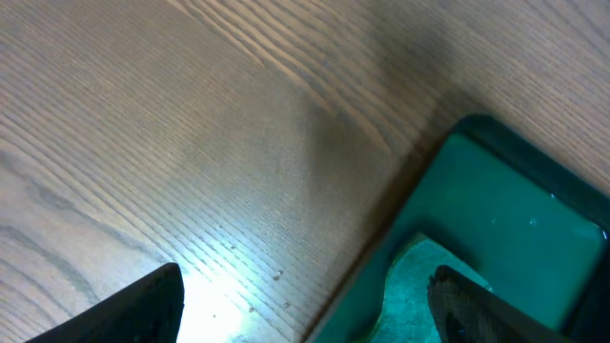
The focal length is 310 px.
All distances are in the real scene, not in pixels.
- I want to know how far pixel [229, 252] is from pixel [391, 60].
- Best guess: 0.220m.
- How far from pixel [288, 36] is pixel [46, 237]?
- I get 0.266m.
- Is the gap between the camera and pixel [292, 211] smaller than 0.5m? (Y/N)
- Y
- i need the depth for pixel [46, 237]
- It's 0.254m away.
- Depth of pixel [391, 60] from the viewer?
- Close to 0.277m.
